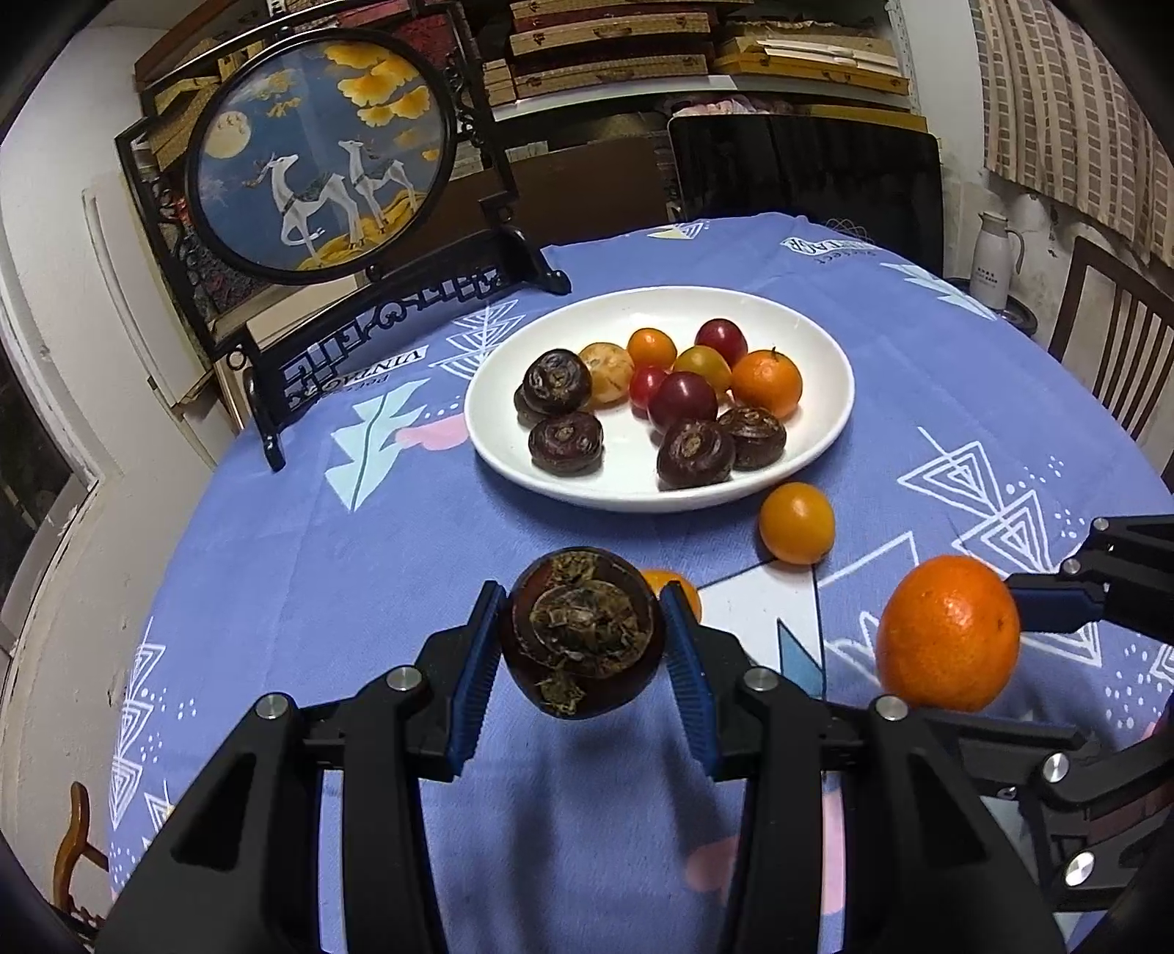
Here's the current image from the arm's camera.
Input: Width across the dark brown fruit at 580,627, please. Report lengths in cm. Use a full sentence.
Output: The span of the dark brown fruit at 580,627 from edge to edge is 3.9cm.
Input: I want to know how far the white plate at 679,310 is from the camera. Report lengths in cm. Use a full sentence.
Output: The z-distance from the camera to the white plate at 679,310 is 36.3cm.
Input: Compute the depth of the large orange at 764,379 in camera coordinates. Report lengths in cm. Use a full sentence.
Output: In camera coordinates, the large orange at 764,379 has a depth of 24.1cm.
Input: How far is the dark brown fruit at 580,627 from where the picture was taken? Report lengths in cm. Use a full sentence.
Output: From where the picture was taken, the dark brown fruit at 580,627 is about 9.6cm away.
